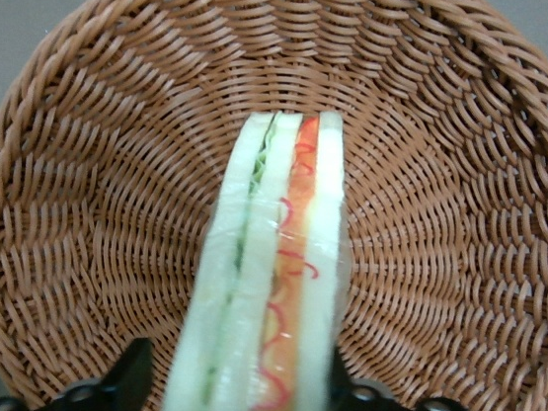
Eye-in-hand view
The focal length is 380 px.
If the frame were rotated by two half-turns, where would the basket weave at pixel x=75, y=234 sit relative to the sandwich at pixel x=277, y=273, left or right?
left
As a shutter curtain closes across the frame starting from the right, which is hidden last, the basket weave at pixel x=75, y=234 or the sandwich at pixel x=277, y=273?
the basket weave
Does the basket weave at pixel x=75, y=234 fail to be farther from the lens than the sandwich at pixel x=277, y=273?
no
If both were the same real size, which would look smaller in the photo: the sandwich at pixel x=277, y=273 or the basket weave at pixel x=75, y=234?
the basket weave
